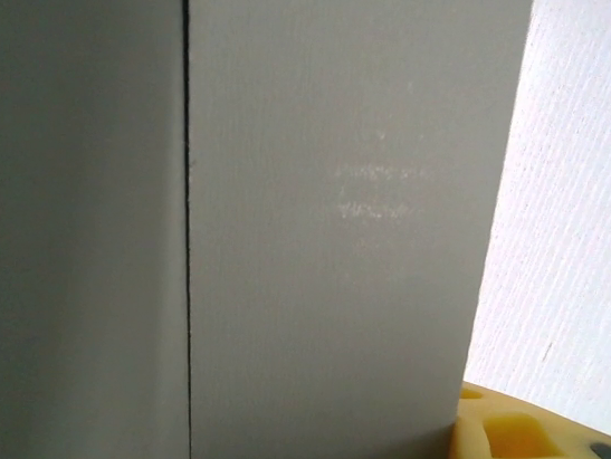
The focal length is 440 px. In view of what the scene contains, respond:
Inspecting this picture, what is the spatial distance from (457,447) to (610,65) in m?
0.168

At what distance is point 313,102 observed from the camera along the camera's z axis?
0.052 m

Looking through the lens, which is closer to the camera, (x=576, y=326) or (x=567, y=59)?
(x=567, y=59)

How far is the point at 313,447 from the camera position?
0.061 meters

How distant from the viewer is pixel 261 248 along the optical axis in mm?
56

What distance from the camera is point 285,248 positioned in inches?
2.23

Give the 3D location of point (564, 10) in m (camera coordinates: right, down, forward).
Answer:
(0.092, -0.078, 0.158)

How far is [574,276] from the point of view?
0.605ft

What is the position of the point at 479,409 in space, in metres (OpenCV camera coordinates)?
(0.028, 0.029, 0.071)

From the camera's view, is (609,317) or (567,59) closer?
(567,59)

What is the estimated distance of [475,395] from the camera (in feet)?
0.248

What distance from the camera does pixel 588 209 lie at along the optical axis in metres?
0.178

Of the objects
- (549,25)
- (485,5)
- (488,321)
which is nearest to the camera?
(485,5)

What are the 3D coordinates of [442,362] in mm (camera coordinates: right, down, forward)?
(20, 19, 63)

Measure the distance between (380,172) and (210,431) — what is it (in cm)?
4.1

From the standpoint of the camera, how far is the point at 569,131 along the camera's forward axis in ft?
0.554

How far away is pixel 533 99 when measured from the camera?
16.3 cm

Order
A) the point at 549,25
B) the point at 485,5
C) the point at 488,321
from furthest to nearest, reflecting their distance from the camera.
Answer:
1. the point at 488,321
2. the point at 549,25
3. the point at 485,5

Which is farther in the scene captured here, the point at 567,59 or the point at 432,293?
the point at 567,59

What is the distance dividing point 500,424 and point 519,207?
0.123 m

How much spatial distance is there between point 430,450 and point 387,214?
35mm
